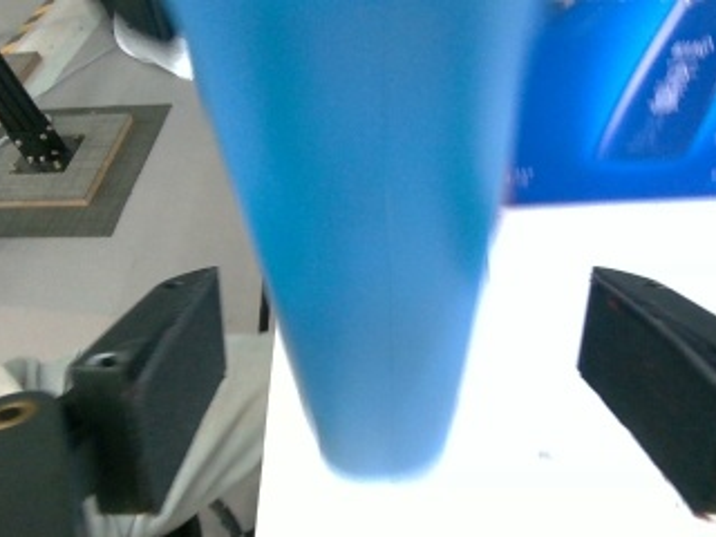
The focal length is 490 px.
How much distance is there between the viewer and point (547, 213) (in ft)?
1.270

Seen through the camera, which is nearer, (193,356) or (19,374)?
(193,356)

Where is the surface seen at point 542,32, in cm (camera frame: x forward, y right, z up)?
(27.7, 10.6, 13.5)

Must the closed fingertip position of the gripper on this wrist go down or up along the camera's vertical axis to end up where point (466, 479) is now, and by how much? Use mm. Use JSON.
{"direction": "down", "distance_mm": 112}

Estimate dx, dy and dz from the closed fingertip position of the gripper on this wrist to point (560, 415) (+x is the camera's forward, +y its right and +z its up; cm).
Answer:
(17.8, 11.2, -8.1)

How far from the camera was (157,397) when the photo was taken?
7.0cm

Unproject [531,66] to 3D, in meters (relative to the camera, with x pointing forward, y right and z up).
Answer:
(0.295, 0.105, 0.123)

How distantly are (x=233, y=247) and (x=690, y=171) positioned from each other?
3.441 ft

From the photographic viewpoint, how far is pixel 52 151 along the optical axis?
4.651 feet

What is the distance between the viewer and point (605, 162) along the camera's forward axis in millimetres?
353

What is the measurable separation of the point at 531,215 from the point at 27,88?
2.013m

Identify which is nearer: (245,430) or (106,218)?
(245,430)

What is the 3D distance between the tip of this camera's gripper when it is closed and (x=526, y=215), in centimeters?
30.7

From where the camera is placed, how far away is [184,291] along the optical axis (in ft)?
0.287

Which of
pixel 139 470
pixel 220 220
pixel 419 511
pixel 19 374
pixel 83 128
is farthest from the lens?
pixel 83 128

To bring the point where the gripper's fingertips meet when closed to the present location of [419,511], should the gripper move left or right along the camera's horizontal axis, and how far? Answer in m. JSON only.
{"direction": "right", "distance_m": 0.025}

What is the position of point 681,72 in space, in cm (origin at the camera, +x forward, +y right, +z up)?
(29.5, 19.7, 12.0)

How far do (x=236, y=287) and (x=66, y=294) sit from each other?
1.393 feet

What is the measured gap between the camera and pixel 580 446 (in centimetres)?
27.8

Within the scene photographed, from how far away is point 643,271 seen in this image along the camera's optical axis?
0.348 meters

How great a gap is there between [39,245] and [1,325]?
24.5 cm

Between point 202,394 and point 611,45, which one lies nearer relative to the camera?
point 202,394

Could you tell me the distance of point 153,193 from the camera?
1.378 meters

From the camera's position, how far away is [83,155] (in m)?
1.454

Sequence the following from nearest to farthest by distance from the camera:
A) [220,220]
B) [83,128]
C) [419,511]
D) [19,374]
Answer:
[419,511]
[19,374]
[220,220]
[83,128]

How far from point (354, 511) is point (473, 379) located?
106 millimetres

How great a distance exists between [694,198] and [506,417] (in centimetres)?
24.6
